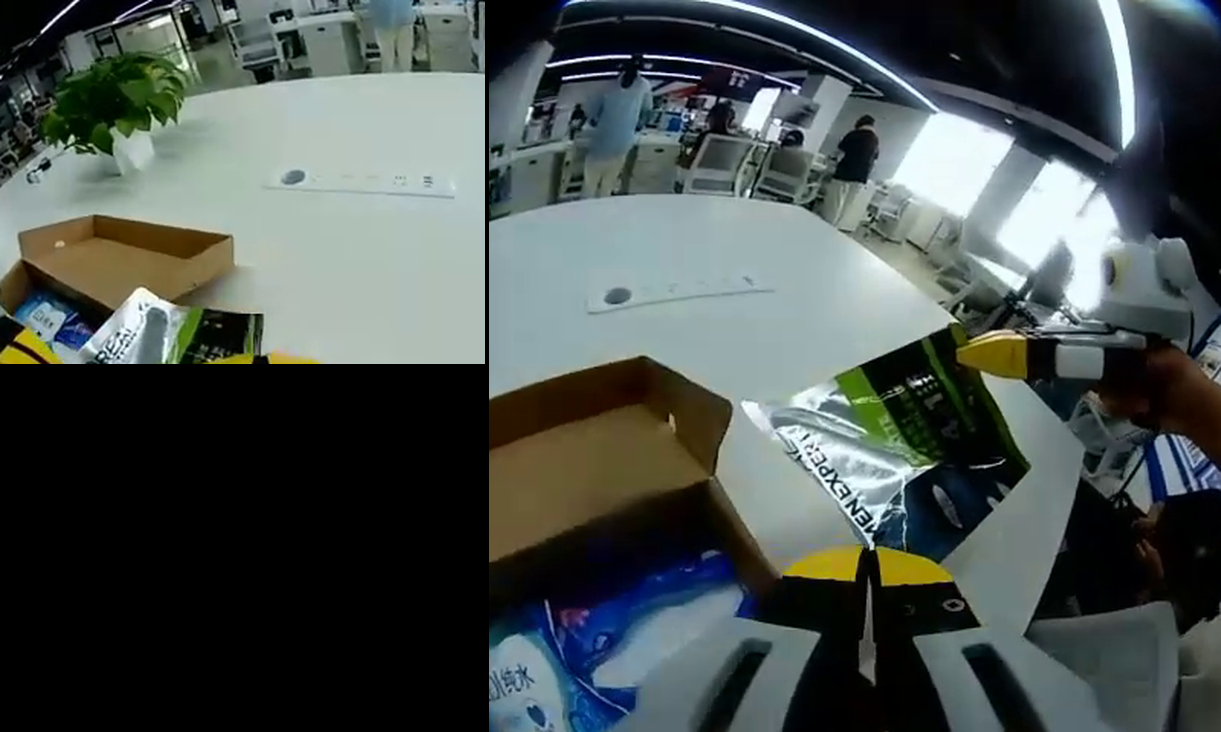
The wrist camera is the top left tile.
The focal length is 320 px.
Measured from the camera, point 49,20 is 473.3 centimetres away.
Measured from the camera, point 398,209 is 37.7 centimetres away.
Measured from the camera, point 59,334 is 30.1 centimetres away.
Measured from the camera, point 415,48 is 233.4 centimetres away.
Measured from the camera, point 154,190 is 64.1 centimetres away.
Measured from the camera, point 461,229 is 31.1 centimetres away.
